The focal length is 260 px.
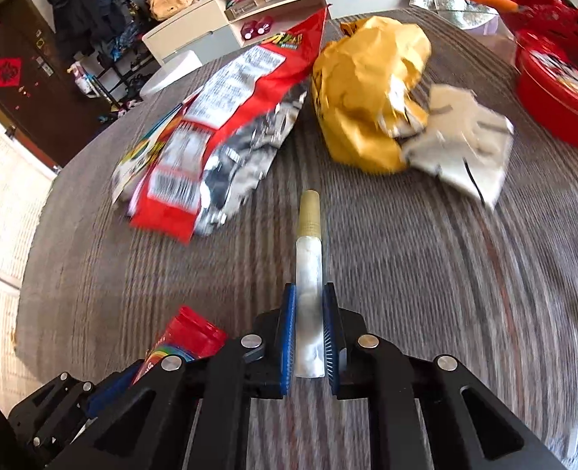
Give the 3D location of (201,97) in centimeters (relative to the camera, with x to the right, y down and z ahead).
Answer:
(-6.1, -9.3, 15.2)

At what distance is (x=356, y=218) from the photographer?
0.147 meters

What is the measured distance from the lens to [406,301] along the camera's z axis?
0.117 m

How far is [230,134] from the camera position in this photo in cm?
14.2

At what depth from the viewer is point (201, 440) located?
42 mm

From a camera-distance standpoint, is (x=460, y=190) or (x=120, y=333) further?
(x=120, y=333)

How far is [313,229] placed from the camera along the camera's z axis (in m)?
0.138

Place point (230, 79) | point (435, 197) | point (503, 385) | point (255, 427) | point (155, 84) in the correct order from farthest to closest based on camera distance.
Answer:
point (155, 84) → point (230, 79) → point (435, 197) → point (255, 427) → point (503, 385)

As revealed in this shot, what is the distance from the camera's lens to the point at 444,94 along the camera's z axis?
0.405 feet

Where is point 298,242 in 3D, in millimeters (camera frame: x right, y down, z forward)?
(5, 4, 137)

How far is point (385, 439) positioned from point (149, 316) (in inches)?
7.18

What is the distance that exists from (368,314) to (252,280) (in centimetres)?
7.0

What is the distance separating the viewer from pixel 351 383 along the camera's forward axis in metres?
0.064

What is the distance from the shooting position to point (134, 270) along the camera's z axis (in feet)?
0.645

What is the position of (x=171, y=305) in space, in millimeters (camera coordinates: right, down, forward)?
(-84, 50, 167)

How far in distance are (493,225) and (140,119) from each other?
1.605 feet

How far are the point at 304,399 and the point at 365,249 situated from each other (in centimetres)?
8.7

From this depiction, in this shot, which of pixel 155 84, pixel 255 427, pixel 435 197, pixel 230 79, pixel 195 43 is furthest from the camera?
pixel 195 43

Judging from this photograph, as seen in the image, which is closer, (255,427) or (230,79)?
(255,427)

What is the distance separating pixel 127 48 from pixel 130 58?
0.141 m

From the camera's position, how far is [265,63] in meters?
0.159

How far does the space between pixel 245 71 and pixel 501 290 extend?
0.699 ft

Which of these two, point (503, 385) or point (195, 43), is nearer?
point (503, 385)
